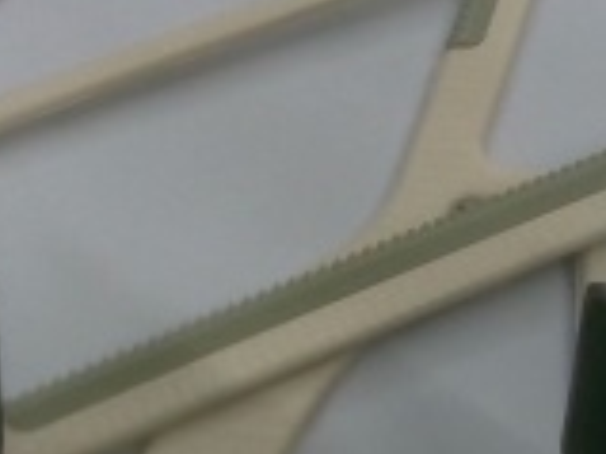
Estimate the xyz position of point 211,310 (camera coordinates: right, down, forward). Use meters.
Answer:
(-0.014, 0.013, 0.128)

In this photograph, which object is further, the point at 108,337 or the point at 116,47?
the point at 116,47

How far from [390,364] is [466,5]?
0.225ft

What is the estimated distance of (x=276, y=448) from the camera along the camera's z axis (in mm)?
119

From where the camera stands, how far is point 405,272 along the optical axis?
0.430 feet

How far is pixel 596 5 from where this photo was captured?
0.158 metres

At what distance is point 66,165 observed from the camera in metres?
0.137

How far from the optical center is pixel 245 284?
0.429 ft

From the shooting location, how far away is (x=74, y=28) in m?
0.149

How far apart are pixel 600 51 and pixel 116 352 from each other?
0.099 metres

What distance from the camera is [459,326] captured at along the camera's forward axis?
0.130m

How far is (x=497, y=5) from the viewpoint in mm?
155

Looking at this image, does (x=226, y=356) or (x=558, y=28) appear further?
(x=558, y=28)

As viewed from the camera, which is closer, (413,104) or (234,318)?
(234,318)

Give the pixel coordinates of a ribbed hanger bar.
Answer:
(470, 223)

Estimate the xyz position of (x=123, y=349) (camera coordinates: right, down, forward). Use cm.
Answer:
(-2.8, 1.9, 12.4)

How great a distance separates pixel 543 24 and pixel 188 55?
2.50 inches
